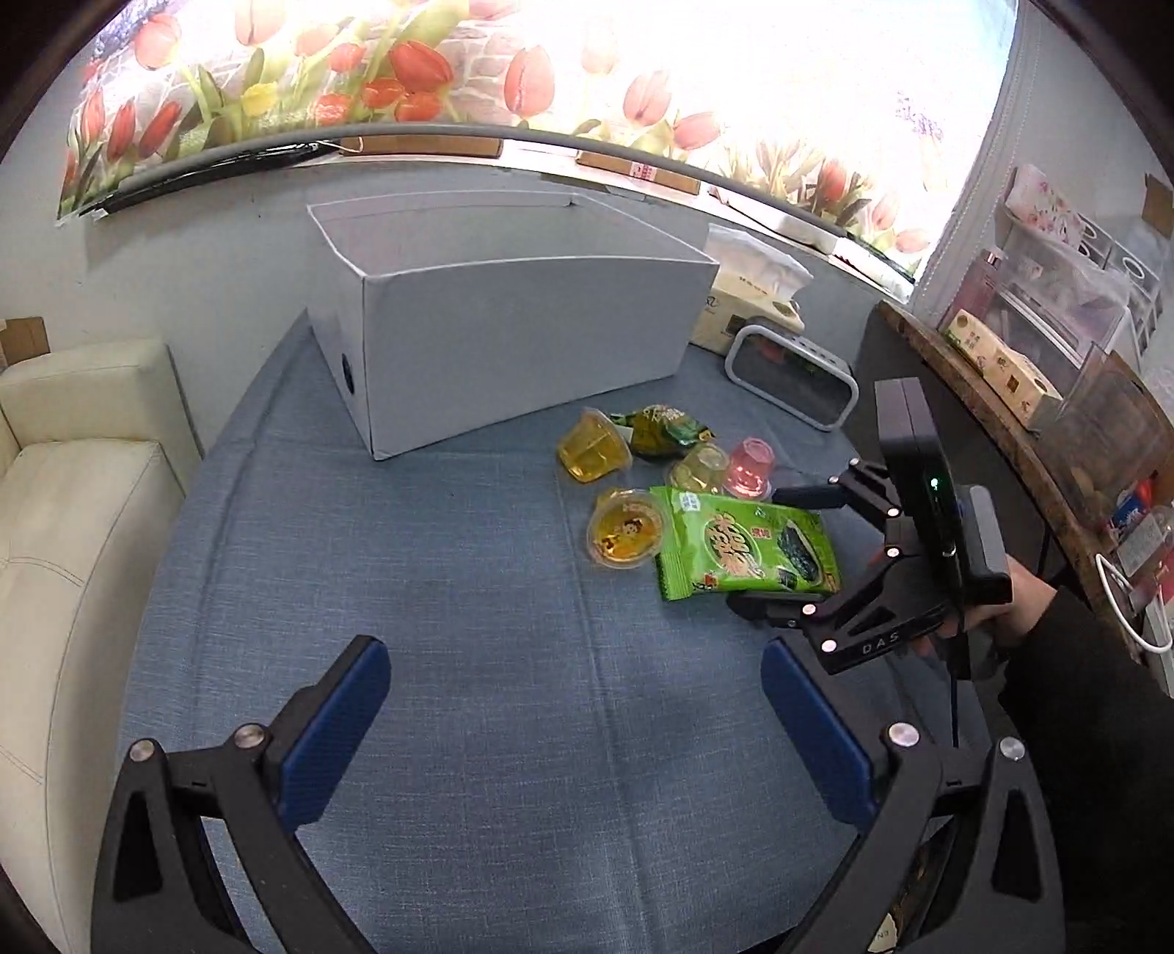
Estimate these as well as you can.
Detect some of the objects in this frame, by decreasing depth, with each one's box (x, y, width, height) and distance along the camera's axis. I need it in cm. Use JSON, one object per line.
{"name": "tissue box", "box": [690, 269, 114, 86], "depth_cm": 41.9}
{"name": "digital alarm clock", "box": [725, 324, 133, 107], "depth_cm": 39.4}
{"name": "clear plastic container", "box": [587, 489, 80, 80], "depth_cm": 24.2}
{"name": "white box", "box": [308, 191, 410, 268], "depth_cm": 21.1}

